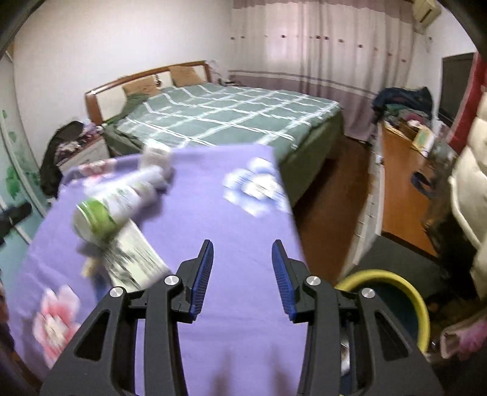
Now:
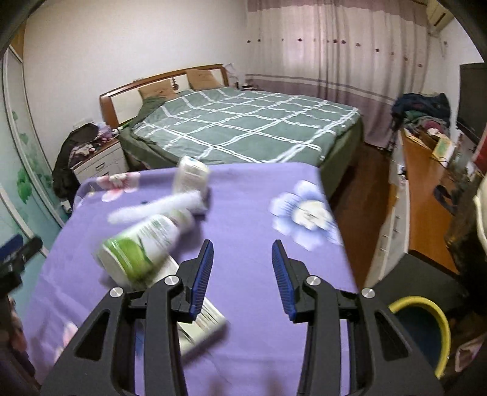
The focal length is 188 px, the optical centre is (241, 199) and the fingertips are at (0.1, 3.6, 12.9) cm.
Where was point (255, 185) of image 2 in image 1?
[213, 163]
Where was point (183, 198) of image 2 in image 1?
[146, 173]
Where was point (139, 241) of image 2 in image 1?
[105, 203]
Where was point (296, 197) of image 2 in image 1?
[249, 172]
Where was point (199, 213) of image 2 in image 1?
[161, 187]
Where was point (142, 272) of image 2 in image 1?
[107, 230]
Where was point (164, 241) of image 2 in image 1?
[126, 206]
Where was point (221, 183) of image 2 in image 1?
[183, 163]
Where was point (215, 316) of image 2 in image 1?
[159, 264]
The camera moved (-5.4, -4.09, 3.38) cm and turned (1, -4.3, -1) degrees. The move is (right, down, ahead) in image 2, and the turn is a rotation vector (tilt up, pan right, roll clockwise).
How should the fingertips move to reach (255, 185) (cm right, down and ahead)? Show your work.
Match in image 1: (213, 163)
Lens distortion: small
With the camera's turn undone = (213, 163) rotated by (-1, 4.3, 1) degrees = (228, 166)
Shift in x = 228 - 255 = -27 px
Pixels from centre = 228 - 241 = -13 px
Depth = (focal length · move right - pixels from centre · move ahead) / shift = (188 · (-5.4) - (-13) · 3.38) / (-27) = (-1015.2 - (-43.94)) / (-27) = -971.26 / (-27) = 36.0 cm
Right of the camera = (x - centre x) · depth / focal length = (255 - 241) · 36.0 / 188 = 2.7 cm
Down from the camera = (y - centre y) · depth / focal length = (185 - 199) · 36.0 / 188 = -2.7 cm
Offset = (right, down, depth) - fingertips = (2.7, -2.7, 36.0) - (0.1, 3.6, 12.9) = (2.6, -6.3, 23.1) cm
Between the fingers? no
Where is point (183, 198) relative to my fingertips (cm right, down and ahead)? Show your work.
Match in image 1: (146, 173)
Lens distortion: too large to triangulate
Depth by eye ≈ 25.8 cm
Right of the camera ≈ -8.3 cm
Down from the camera ≈ -0.1 cm
Offset = (right, down, depth) - fingertips = (-8.3, -0.1, 25.8) - (0.1, 3.6, 12.9) = (-8.4, -3.7, 12.9) cm
Between the fingers? no
